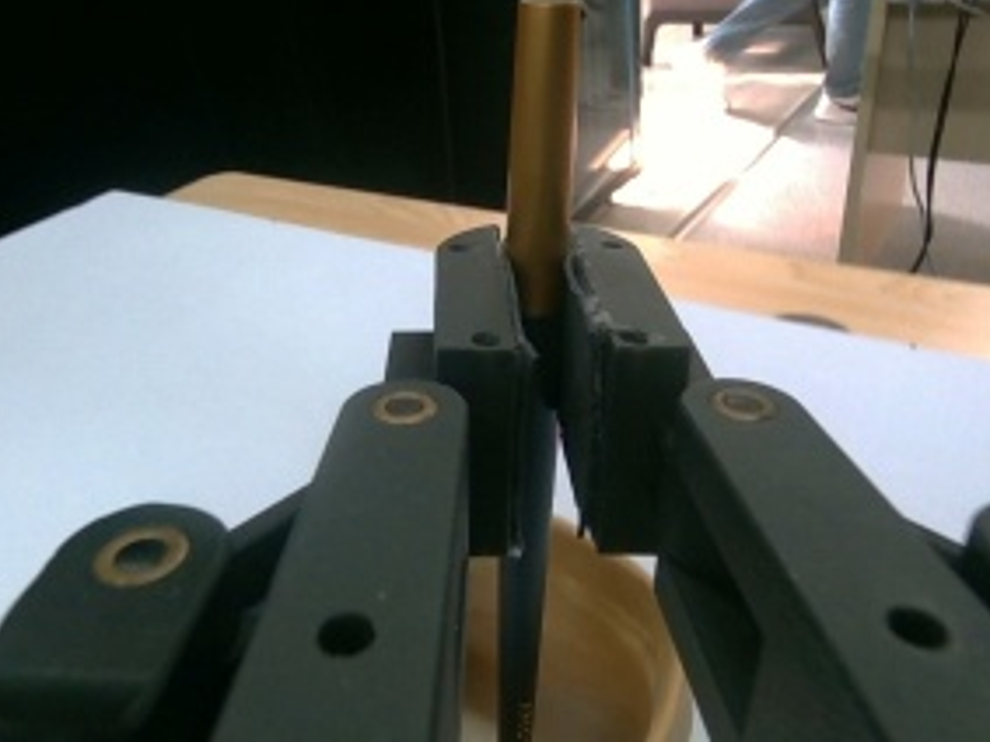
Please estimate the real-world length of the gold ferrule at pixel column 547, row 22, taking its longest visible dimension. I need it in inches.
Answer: 1.6
